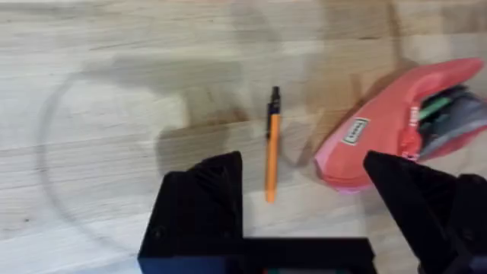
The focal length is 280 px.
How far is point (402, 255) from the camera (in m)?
0.431
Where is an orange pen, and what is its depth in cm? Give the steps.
Location: (275, 105)
Opposite edges: (270, 202), (275, 87)
Apparent span = sqrt((275 - 270)^2 + (202 - 87)^2) = 115 px
True span ≈ 14.3 cm
Depth = focal length * true span / apparent span = 280 * 14.3 / 115 = 34.8 cm
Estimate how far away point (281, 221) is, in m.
0.368
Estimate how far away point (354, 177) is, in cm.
32.5
